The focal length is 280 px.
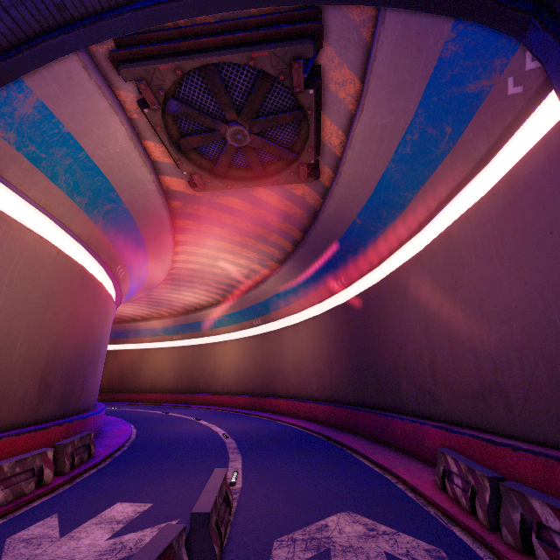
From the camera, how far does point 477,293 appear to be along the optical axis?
8242 mm

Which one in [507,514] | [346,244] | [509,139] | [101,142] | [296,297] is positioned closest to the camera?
[507,514]

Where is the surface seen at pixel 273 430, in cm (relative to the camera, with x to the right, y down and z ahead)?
(-40, 925, 1727)

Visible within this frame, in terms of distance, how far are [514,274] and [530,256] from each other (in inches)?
24.4

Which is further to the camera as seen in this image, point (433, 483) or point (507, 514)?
point (433, 483)

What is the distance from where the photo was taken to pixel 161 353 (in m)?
41.6

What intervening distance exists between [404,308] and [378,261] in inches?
116

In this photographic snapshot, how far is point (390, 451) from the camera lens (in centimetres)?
1116

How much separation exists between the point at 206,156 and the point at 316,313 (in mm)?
15120

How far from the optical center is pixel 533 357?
6477 millimetres

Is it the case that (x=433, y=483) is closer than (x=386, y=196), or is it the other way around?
(x=433, y=483)

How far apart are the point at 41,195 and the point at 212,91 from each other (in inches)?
264

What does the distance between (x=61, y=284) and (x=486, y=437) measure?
49.4 feet

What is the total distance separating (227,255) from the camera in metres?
21.8

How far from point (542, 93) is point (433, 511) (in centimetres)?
952

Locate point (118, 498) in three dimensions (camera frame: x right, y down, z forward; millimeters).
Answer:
(-4178, 5650, 7246)

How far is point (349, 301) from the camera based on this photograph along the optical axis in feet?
58.4

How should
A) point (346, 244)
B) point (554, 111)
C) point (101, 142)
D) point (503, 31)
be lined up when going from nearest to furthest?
point (503, 31) < point (554, 111) < point (101, 142) < point (346, 244)

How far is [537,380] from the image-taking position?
6.37 m

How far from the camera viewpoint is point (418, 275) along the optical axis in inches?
450

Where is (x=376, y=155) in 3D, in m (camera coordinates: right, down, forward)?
(3.57, -4.60, 10.33)

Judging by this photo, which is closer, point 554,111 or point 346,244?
point 554,111

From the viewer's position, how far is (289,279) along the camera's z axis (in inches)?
897
